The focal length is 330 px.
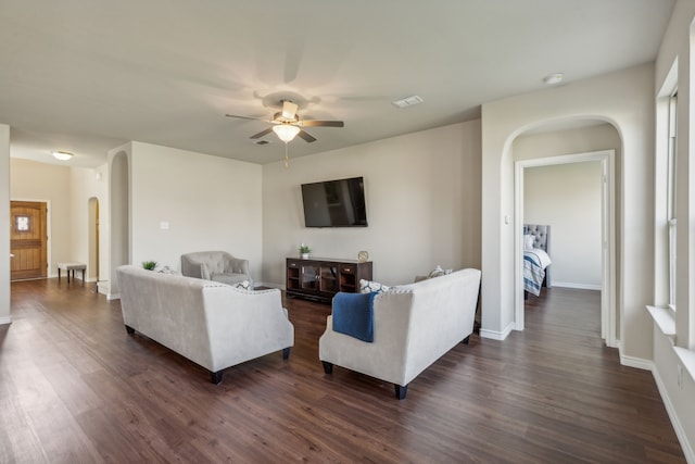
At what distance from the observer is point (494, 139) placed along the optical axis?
12.3ft

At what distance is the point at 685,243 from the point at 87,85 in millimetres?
5014

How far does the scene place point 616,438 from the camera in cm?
196

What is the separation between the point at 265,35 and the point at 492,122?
8.62ft

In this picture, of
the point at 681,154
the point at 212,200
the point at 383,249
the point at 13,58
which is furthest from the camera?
the point at 212,200

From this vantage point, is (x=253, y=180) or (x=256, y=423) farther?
(x=253, y=180)

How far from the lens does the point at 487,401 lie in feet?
7.80

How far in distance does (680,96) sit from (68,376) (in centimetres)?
500

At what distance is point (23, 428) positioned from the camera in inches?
81.7

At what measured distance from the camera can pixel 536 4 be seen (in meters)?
2.13

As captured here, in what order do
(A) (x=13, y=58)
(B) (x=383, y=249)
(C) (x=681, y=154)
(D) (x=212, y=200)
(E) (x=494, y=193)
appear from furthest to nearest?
(D) (x=212, y=200) → (B) (x=383, y=249) → (E) (x=494, y=193) → (A) (x=13, y=58) → (C) (x=681, y=154)

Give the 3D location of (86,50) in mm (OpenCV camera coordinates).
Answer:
(-2087, -1449, 2605)

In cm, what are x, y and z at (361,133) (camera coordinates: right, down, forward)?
(20, -149, 491)

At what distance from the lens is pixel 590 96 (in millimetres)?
3145

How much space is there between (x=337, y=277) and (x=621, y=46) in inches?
168

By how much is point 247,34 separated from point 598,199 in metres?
7.11

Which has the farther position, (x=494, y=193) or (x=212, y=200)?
(x=212, y=200)

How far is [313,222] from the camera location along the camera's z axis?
6.18 metres

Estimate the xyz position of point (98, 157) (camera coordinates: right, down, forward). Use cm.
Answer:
(-494, -149, 646)

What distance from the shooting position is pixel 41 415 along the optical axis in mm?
2213

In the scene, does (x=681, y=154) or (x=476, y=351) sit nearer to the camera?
(x=681, y=154)

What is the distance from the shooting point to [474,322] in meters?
3.83

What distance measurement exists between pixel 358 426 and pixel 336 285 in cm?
334
